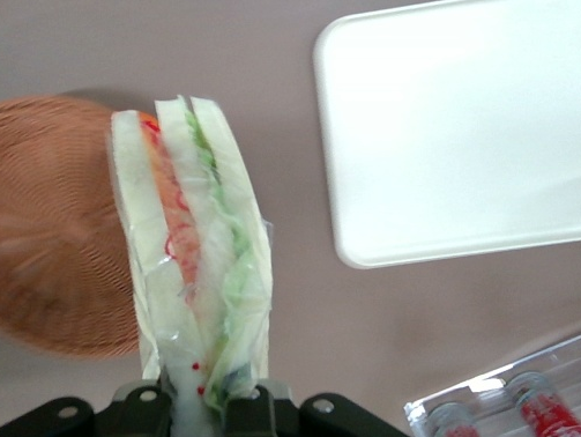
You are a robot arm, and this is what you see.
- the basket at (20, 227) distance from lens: 19.0 inches
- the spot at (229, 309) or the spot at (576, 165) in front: the spot at (229, 309)
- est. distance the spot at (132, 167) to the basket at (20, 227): 16.9 inches
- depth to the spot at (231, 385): 4.6 inches
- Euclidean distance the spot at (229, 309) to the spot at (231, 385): 0.8 inches
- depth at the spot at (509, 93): 17.8 inches
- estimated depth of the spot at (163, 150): 5.6 inches
